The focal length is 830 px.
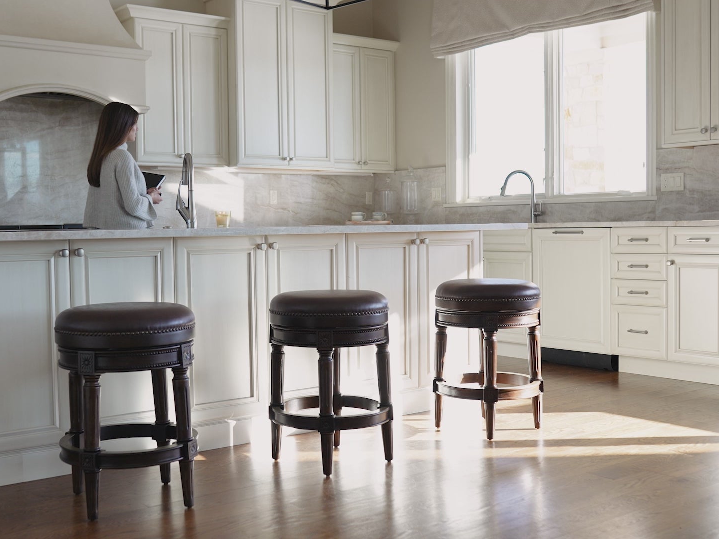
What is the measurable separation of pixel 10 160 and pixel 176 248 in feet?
8.65

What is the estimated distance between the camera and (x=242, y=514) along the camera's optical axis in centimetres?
240

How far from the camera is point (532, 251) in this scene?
17.1 feet

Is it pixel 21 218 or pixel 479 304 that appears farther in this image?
pixel 21 218

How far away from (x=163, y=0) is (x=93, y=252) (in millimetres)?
3506

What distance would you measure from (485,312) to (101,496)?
1.53m

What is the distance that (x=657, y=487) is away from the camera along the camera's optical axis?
267cm

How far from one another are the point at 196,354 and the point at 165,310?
2.30ft

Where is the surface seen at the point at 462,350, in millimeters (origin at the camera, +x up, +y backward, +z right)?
(-379, -3926, 483)

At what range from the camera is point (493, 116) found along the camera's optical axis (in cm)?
609

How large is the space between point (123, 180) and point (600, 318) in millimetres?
2920

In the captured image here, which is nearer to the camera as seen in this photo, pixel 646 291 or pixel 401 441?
pixel 401 441

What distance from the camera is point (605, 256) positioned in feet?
15.8

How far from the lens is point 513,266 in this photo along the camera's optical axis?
533cm

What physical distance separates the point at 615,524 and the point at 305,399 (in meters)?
1.28

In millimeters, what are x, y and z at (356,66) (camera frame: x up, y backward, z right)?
(1592, -6511, -23)

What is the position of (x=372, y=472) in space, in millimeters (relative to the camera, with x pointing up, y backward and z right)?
(-691, -2822, 44)

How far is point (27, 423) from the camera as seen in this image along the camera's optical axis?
274cm

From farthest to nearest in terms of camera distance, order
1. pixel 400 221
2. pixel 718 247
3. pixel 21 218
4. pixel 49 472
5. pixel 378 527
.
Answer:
1. pixel 400 221
2. pixel 21 218
3. pixel 718 247
4. pixel 49 472
5. pixel 378 527

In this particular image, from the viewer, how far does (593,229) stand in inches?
191

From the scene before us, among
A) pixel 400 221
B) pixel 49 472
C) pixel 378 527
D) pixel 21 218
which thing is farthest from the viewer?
pixel 400 221

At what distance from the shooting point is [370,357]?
3603 mm
